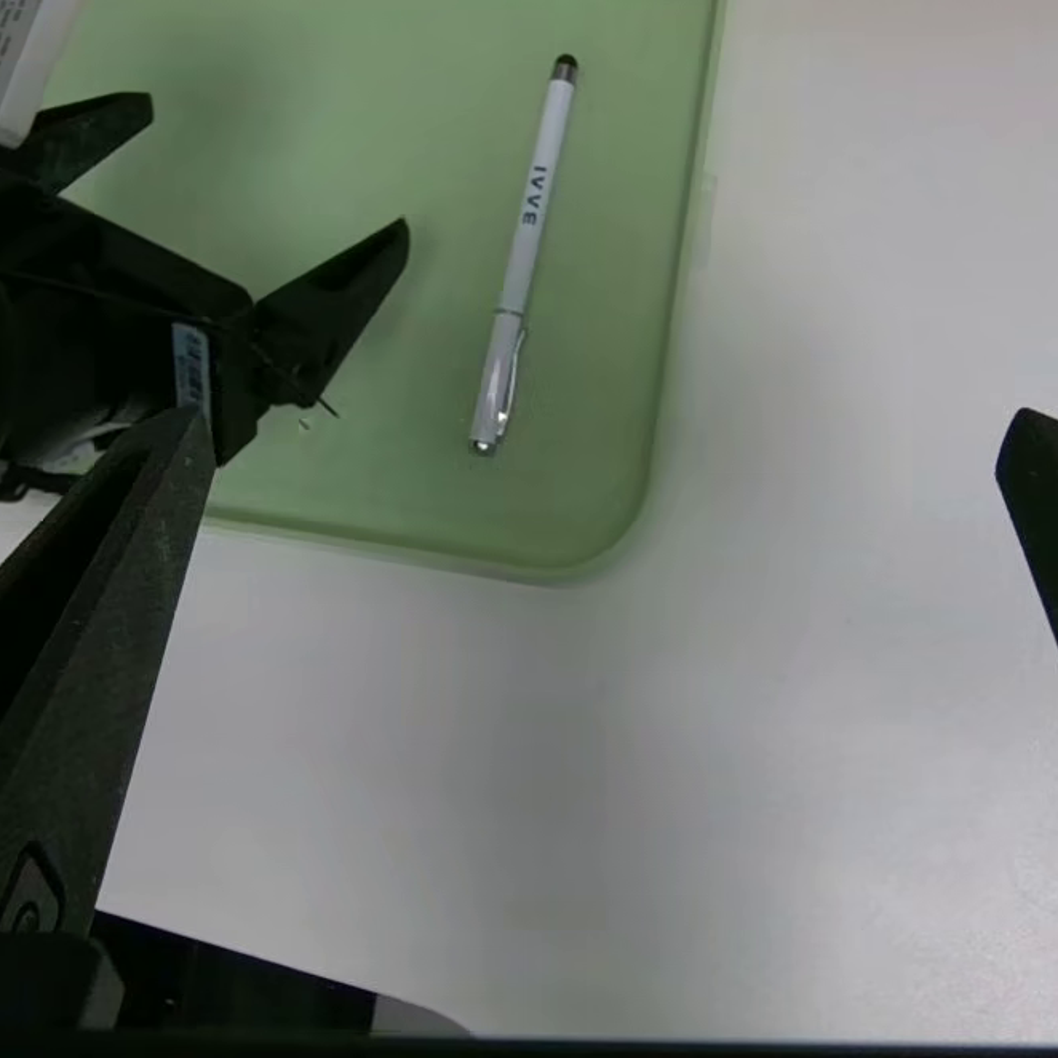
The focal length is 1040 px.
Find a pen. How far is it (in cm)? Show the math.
Position in the image: (521, 250)
Edge pixels: (484, 453), (563, 55)
Size in pixels = sqrt((563 - 484)^2 + (453 - 55)^2) = 406 px
Real size: about 13.9 cm
Distance from the camera = focal length * real size / size in pixels = 1040 * 13.9 / 406 = 35.6 cm
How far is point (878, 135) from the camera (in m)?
0.331
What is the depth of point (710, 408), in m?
0.334
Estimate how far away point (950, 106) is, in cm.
32.6
